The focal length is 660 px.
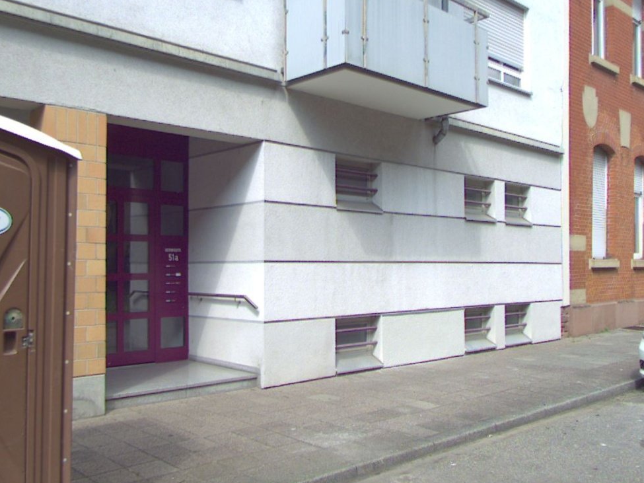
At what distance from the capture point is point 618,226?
14859mm

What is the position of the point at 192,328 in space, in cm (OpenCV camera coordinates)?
(-173, 111, 864)

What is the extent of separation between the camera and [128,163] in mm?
9920

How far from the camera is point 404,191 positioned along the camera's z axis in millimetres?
9535

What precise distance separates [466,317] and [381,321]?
2.02 meters

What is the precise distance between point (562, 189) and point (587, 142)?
4.62ft

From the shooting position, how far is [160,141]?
842 centimetres

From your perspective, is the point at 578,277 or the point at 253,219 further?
the point at 578,277

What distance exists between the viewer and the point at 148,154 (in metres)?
8.30

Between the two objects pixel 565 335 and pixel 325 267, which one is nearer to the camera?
pixel 325 267

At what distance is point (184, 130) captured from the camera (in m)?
7.14

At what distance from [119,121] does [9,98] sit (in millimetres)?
1180

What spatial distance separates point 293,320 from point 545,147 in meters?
7.03

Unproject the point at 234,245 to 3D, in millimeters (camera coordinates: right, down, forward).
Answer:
(-1090, 48, 8047)

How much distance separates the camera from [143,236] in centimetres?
821

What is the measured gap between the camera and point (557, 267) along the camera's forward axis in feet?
42.1

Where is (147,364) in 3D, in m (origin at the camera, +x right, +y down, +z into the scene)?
(-2.21, 1.50, 8.11)

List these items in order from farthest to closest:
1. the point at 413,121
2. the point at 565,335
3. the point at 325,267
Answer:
the point at 565,335
the point at 413,121
the point at 325,267

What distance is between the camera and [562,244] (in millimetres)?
12978

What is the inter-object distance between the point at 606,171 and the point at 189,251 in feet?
33.6

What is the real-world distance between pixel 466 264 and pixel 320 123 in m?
3.73

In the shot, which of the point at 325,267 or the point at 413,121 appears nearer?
the point at 325,267

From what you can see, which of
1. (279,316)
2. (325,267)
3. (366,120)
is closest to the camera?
(279,316)
